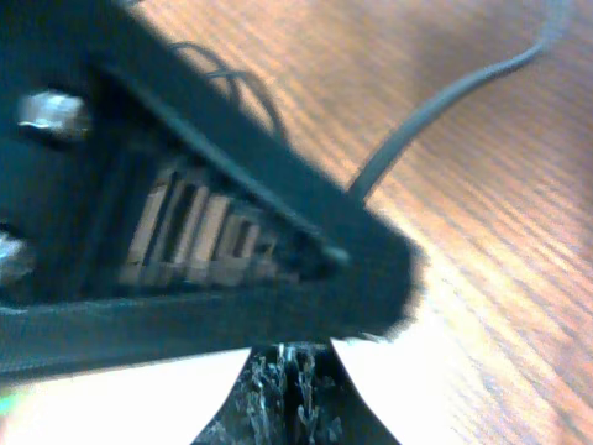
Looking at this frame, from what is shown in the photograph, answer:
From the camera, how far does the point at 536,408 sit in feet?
0.710

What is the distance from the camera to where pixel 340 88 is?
294 millimetres

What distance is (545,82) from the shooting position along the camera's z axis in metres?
0.243

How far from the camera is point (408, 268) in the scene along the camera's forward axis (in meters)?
0.066

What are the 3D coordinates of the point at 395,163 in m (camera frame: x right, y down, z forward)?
(0.066, -0.039, 0.269)

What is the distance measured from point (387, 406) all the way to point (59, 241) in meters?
0.235

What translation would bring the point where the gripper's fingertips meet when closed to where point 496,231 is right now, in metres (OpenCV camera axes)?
(0.121, -0.029, 0.144)

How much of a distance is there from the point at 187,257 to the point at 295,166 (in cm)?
2.2

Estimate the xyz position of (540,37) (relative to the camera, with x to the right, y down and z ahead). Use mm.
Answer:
(149, -113, 248)

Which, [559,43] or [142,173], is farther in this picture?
[559,43]

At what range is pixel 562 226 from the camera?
227 mm

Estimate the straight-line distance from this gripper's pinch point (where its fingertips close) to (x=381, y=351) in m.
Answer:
0.172

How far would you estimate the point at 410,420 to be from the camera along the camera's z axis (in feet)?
0.781

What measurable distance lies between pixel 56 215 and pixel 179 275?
19 millimetres

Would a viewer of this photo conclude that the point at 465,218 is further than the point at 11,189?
Yes

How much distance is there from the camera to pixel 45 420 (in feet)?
1.149

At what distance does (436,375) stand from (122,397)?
0.245m

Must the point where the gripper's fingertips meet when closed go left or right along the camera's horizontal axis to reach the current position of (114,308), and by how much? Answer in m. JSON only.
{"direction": "left", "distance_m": 0.020}

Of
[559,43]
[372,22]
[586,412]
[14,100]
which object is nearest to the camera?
[14,100]

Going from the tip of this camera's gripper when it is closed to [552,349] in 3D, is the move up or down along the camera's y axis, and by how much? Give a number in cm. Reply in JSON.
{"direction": "down", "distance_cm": 3.3}

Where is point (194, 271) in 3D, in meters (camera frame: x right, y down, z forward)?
(-0.016, 0.007, 0.061)

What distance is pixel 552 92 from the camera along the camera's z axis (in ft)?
0.789

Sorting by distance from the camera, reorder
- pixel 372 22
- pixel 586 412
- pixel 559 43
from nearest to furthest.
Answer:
pixel 586 412, pixel 559 43, pixel 372 22

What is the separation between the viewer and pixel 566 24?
0.244 meters

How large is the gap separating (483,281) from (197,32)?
312 mm

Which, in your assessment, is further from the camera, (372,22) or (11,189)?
(372,22)

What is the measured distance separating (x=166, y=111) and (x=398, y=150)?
231 mm
